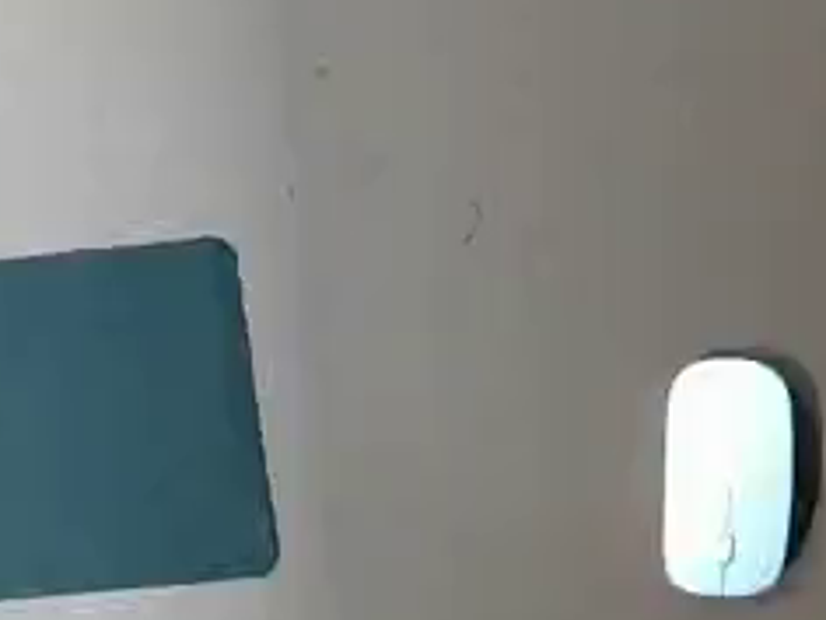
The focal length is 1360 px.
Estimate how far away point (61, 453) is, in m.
0.640
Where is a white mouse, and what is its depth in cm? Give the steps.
Location: (729, 415)
Edge pixels: (725, 597), (734, 359)
Size in pixels = √((734 − 725)² + (597 − 359)²) = 238 px
Physical size ≈ 10.9 cm
Depth = focal length × physical size ÷ size in pixels = 1360 × 10.9 ÷ 238 = 62.3 cm
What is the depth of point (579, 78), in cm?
61.6
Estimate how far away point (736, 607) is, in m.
0.640
